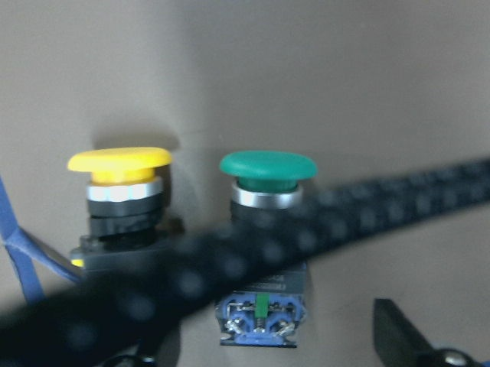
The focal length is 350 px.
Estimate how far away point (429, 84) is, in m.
0.16
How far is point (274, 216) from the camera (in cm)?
14.6
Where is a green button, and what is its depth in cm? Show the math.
Position in the image: (262, 171)
Edge pixels: (223, 171), (316, 171)
Apparent size = 316 - 223 = 93 px
Physical size ≈ 3.9 cm
Depth = focal length * physical size / apparent size = 350 * 3.9 / 93 = 14.7 cm
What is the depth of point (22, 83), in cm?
15.7
